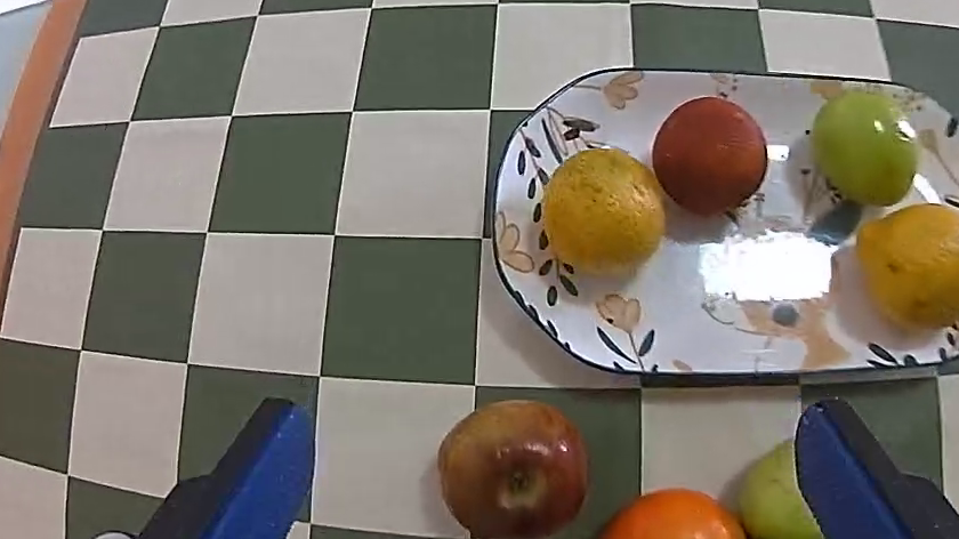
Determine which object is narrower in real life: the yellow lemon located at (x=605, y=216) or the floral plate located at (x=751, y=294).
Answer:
yellow lemon
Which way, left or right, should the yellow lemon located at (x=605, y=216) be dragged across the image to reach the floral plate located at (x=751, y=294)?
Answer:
right
